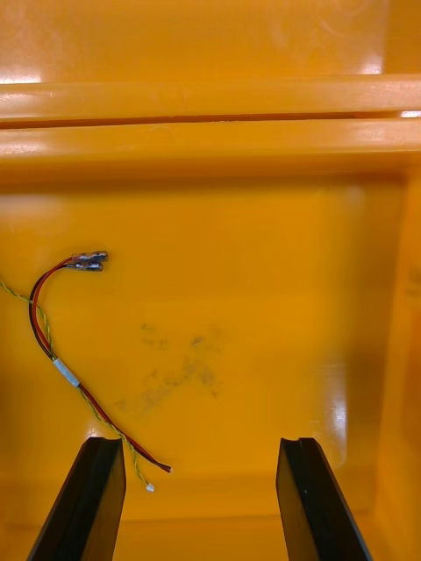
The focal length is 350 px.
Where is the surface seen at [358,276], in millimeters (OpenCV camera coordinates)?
(105, -2, 234)

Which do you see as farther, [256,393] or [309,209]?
[256,393]

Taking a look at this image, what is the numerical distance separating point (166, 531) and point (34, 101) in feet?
0.991

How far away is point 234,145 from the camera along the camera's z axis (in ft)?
0.500

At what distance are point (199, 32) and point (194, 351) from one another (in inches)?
7.78

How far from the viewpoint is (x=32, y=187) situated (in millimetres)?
215

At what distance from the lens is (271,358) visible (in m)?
0.246

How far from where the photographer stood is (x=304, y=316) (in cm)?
23.9

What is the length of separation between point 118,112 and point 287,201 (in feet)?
0.388

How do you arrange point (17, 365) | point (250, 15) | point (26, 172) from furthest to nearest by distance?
point (17, 365) → point (250, 15) → point (26, 172)

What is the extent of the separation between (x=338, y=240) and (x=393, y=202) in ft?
0.138

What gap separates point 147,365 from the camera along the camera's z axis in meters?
0.244

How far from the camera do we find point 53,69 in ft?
0.655

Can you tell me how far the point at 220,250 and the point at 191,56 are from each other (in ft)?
0.380

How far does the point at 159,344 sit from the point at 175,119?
0.481 ft

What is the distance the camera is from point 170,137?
151 millimetres

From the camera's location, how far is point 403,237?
0.748 ft

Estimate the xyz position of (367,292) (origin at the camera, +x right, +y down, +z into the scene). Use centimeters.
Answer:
(11.3, 0.8, 23.7)

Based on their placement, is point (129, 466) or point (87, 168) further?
point (129, 466)

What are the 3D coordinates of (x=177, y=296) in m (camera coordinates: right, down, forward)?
(-0.017, 0.011, 0.234)

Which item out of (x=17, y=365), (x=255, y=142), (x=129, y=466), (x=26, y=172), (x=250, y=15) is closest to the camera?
(x=255, y=142)

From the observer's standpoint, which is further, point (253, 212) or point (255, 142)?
point (253, 212)

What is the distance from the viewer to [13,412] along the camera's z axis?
25.0cm
